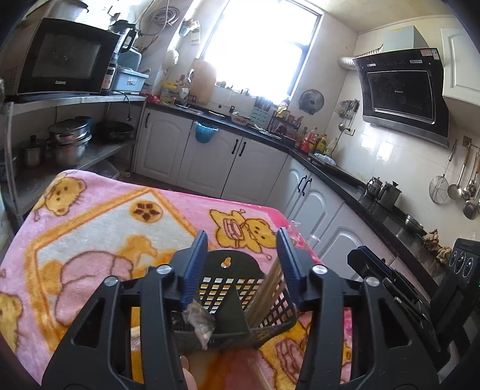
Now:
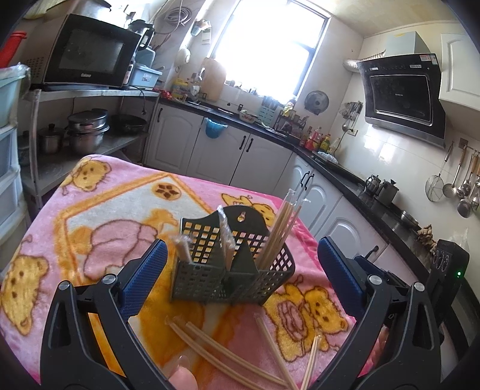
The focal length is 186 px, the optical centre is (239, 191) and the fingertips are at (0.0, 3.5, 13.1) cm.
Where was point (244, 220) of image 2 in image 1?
[229, 266]
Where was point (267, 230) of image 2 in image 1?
[261, 272]
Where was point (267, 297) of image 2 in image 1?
[264, 341]
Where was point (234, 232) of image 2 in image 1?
[218, 279]
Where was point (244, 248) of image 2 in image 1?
[232, 297]
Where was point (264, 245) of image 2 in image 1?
[258, 290]
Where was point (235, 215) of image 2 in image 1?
[219, 260]
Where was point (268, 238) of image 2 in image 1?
[262, 281]
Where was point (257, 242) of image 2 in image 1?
[248, 286]
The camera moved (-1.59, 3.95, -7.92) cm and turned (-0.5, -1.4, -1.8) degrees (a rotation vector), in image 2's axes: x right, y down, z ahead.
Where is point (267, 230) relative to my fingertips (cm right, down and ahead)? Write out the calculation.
Match in image 1: (261, 272)
Lens distortion: too large to triangulate
Depth ≈ 30.1 cm
Right of the camera ≈ 4.7 cm
Down from the camera ≈ 6.4 cm
Offset = (right, down, depth) - fingertips = (4.7, 6.4, 30.1) - (0.0, 3.5, 13.1) = (4.7, 2.9, 17.0) cm
Between the fingers? no
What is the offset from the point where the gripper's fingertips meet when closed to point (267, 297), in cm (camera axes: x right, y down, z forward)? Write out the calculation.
Match in image 1: (264, 341)
Lens distortion: too large to triangulate
Depth ≈ 28.9 cm
Right of the camera ≈ 5.0 cm
Down from the camera ≈ 18.8 cm
Offset = (right, down, depth) - fingertips = (5.0, 18.8, 28.9) - (0.0, 3.5, 13.1) = (5.0, 15.3, 15.8) cm
Between the fingers? no
